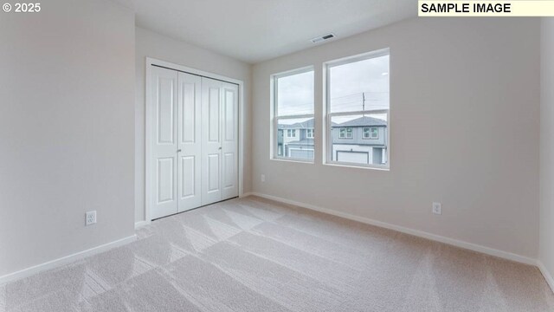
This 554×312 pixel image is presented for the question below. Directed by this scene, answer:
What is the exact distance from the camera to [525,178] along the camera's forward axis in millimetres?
2111

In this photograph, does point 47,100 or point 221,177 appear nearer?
point 47,100

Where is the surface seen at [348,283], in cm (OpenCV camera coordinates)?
(54, 96, 182)

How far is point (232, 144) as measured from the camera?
4.19 metres

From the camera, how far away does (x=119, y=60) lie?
243 cm

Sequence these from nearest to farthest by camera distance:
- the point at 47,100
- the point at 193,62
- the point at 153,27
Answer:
the point at 47,100, the point at 153,27, the point at 193,62

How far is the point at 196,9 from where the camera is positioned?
2.52m

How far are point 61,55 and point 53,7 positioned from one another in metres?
0.38

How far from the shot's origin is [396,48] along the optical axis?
9.11 feet

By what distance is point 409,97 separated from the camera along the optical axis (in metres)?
2.71

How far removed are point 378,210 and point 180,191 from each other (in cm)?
267

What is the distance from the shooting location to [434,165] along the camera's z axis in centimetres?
256

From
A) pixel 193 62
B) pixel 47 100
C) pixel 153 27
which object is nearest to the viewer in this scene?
pixel 47 100

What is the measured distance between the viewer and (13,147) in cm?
184

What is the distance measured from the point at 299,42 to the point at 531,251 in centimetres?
329

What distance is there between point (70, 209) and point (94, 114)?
0.87 meters

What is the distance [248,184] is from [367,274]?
9.36 feet

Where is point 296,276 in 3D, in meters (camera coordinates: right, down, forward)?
(0.15, 0.95, 1.92)

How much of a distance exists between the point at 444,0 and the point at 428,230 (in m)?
2.22

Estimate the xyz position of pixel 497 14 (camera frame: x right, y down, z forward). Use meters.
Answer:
(1.85, -1.19, 2.04)

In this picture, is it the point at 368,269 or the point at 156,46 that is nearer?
the point at 368,269

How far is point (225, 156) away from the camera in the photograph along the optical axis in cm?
408

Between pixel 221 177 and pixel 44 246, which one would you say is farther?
pixel 221 177
